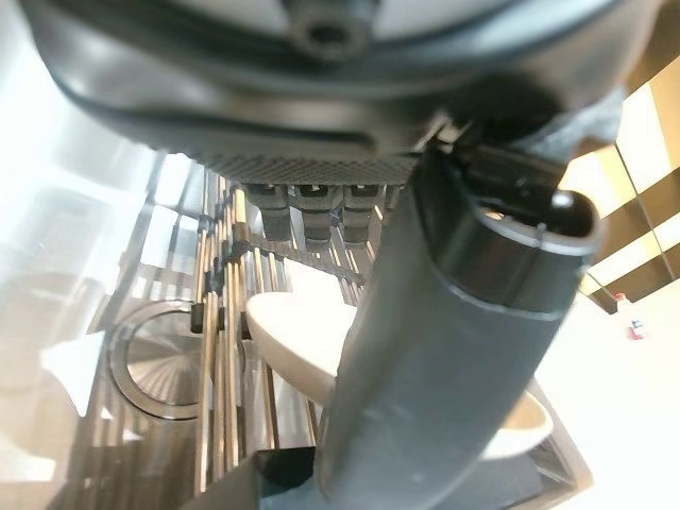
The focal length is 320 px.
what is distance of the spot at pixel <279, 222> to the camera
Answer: The camera is 14.6 centimeters from the spot at pixel <279, 222>.
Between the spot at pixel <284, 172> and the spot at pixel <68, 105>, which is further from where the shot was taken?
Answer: The spot at pixel <68, 105>, by depth.
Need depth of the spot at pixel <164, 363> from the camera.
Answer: 37.4 centimeters or so.
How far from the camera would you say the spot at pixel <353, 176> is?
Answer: Around 7.2 centimeters.
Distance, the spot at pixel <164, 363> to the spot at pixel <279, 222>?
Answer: Just about 32.1 centimeters.
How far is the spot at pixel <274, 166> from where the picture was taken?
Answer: 7.0 centimeters from the camera.
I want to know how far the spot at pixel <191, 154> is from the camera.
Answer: The spot at pixel <191, 154> sits about 6.1 centimeters away.
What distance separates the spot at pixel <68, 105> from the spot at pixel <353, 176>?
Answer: Around 43.1 centimeters.
